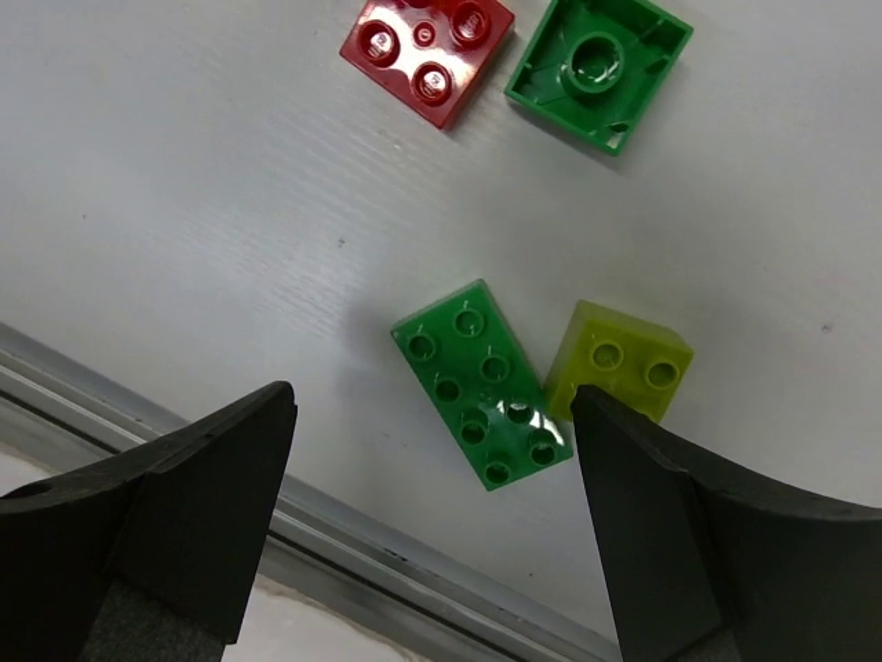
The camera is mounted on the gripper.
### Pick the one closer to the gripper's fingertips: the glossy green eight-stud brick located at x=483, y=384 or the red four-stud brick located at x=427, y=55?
The glossy green eight-stud brick.

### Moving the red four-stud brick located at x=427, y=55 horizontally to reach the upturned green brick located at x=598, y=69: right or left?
Right.

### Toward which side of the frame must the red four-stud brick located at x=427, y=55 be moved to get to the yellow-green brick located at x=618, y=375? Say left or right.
Right.

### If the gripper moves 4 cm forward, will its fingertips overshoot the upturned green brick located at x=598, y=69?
No.

